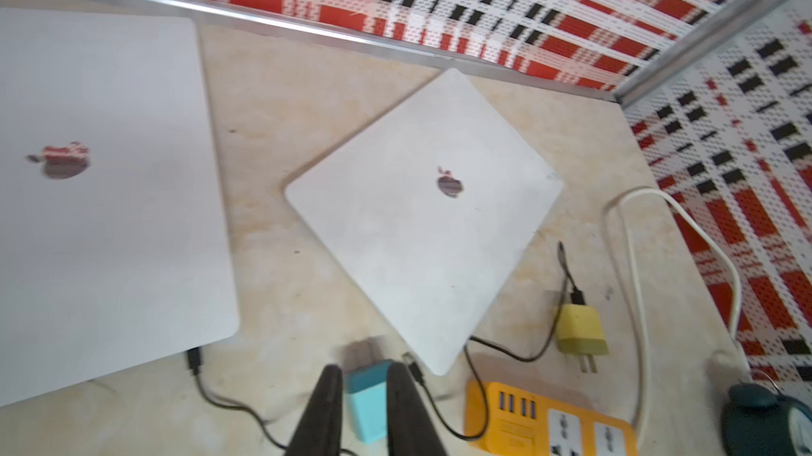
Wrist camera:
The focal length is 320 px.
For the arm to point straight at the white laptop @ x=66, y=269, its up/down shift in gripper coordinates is 2.1 inches down.
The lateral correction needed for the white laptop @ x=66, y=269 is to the left.
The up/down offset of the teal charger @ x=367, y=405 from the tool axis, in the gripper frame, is 5.7 inches down.
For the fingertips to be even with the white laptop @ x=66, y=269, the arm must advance 4.5 inches.
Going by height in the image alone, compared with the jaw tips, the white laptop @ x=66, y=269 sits higher.
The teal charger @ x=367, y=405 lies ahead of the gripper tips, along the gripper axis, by 3.3 inches.
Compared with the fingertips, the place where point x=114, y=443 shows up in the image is lower.
